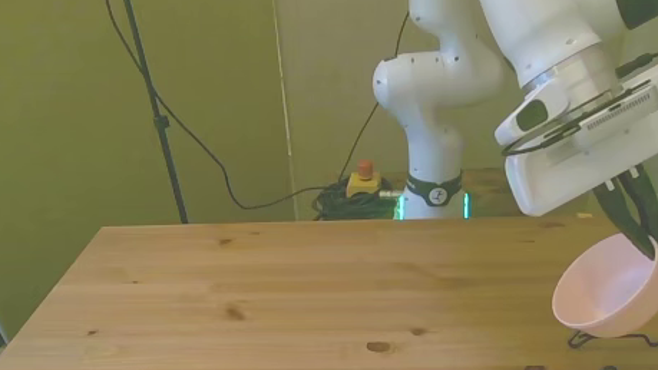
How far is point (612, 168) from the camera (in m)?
0.57
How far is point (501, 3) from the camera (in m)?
0.55
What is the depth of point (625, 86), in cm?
56.3
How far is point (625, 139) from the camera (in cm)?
56.5
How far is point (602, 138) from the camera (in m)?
0.57
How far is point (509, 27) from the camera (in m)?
0.56
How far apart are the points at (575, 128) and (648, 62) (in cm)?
10.3
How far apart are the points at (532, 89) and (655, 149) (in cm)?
13.6
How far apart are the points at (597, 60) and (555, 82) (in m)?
0.04
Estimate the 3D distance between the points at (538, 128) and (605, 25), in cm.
15.1
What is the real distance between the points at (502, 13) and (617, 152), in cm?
17.9
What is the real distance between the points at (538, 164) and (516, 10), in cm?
14.8
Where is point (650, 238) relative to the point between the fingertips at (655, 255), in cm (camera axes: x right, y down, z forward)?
-1.2, -1.7, -1.2
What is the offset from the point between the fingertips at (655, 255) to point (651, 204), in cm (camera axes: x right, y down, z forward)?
-1.2, -5.2, -1.5
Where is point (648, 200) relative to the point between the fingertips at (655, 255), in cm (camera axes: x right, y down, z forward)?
-1.5, -5.7, -1.5
